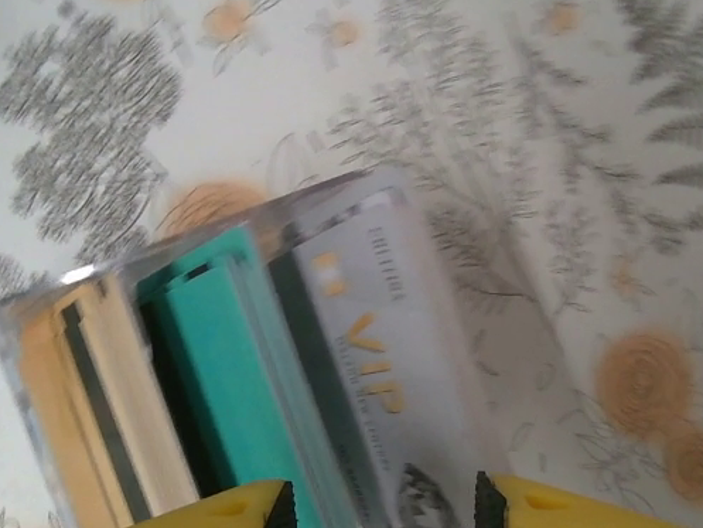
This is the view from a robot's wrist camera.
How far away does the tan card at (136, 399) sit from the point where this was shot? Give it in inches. 5.4 in
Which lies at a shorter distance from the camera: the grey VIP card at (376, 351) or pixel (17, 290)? the grey VIP card at (376, 351)
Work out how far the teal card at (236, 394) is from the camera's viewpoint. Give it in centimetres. 14.0 cm
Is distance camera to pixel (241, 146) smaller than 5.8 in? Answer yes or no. no
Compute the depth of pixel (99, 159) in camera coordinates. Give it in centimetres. 19.2 cm
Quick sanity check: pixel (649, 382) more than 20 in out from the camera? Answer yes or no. no
